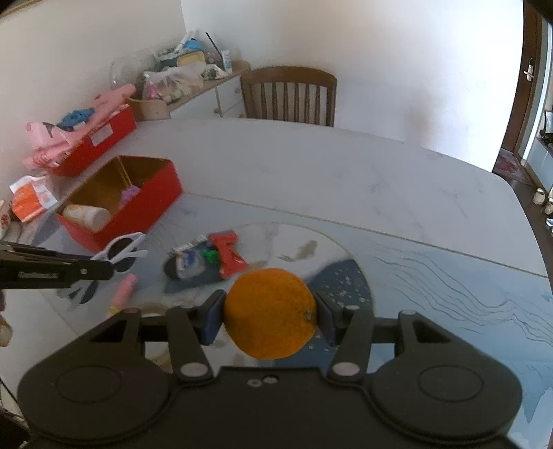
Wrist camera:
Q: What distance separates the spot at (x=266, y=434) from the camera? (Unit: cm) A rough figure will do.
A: Roughly 4 centimetres.
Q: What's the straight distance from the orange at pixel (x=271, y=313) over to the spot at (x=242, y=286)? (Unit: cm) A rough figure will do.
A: Roughly 2 centimetres.
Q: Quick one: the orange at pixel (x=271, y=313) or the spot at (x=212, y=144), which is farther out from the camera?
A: The spot at (x=212, y=144).
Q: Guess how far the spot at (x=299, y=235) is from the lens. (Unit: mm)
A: Roughly 340 millimetres.
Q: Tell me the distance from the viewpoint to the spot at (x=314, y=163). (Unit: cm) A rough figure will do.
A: Roughly 45 centimetres.
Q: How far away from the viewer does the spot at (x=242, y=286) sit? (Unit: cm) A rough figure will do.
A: Roughly 12 centimetres.
